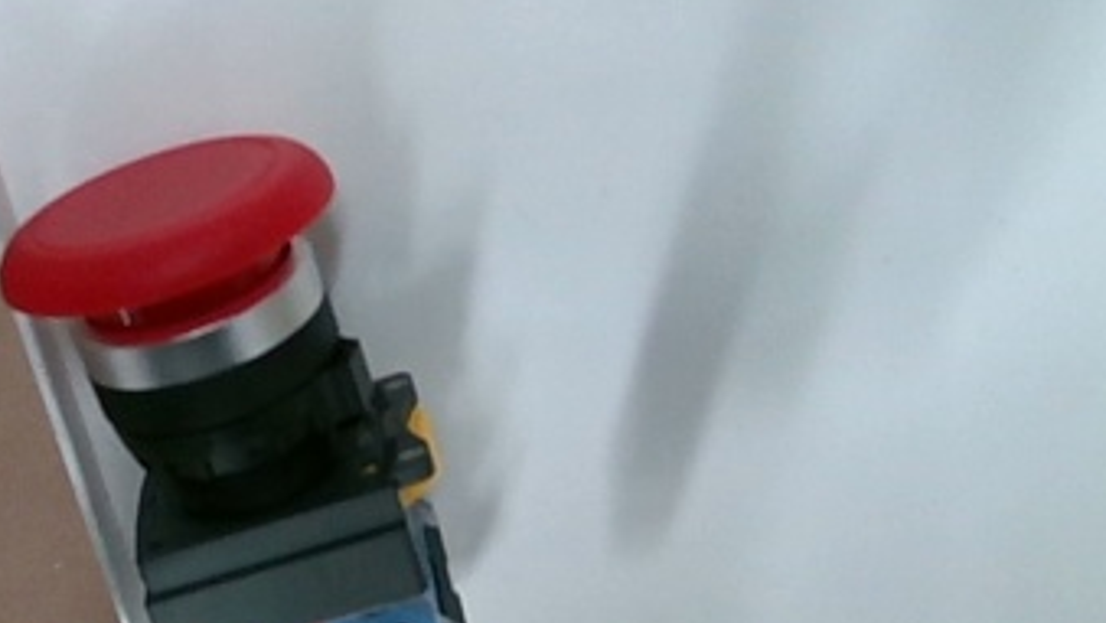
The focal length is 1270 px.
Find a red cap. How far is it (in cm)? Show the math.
Location: (177, 239)
Opposite edges: (12, 306), (332, 174)
Size in the image = sqrt((332 - 12)**2 + (306 - 174)**2) = 346 px
Actual size ~ 4.1 cm
Distance from the camera = focal length * actual size / size in the image = 1270 * 4.1 / 346 = 15.0 cm
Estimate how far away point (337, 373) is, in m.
0.158
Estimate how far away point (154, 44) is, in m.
0.168
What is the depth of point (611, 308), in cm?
19.3
